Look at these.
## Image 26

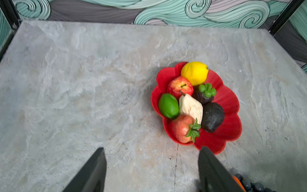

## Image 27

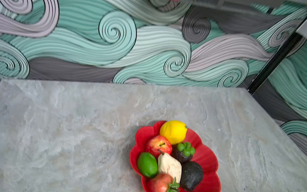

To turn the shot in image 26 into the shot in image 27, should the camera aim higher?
yes

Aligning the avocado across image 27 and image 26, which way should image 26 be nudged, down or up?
down

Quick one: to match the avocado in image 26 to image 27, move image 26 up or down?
down

